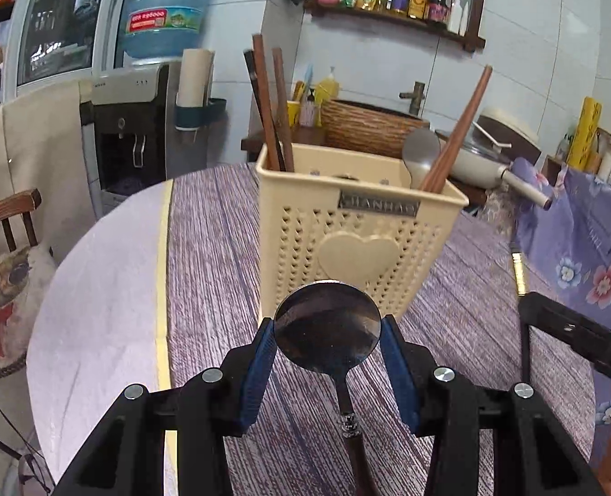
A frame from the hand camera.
Prompt: Would you say the point at (472,151) or the point at (329,441) is farther from the camera?
Response: point at (472,151)

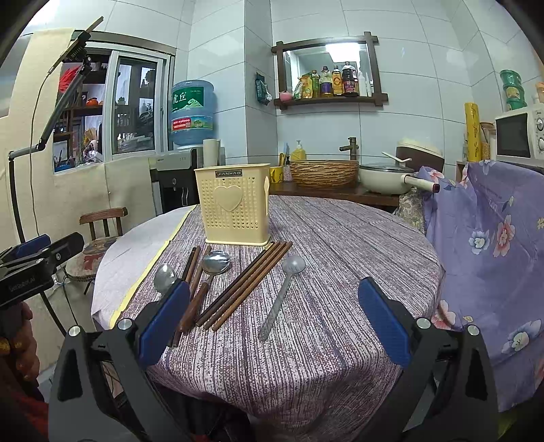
Prompt: Would you say the point at (393,61) or the point at (235,194) is farther from the camera?
Response: point at (393,61)

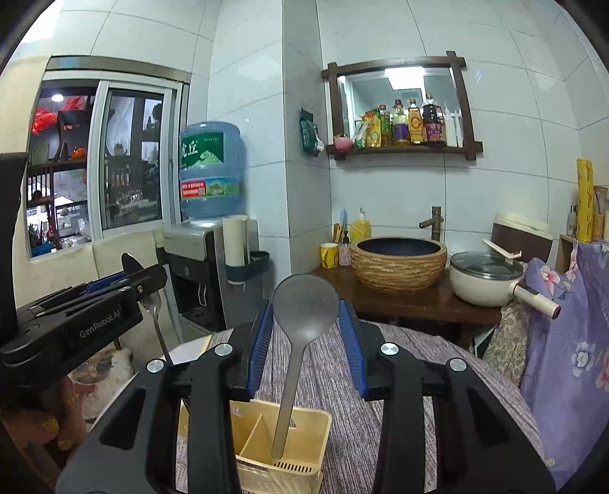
Prompt: Would you say the point at (446,145) or the point at (321,229) is farther from the camera?
Response: point at (321,229)

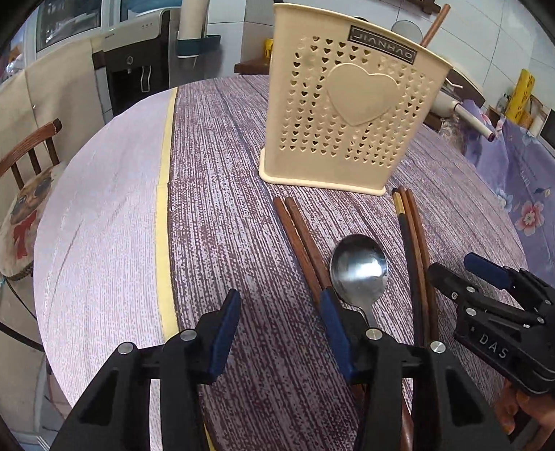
Prompt: Would you say the point at (100,178) or the point at (214,422) is farther from the camera?
Response: point at (100,178)

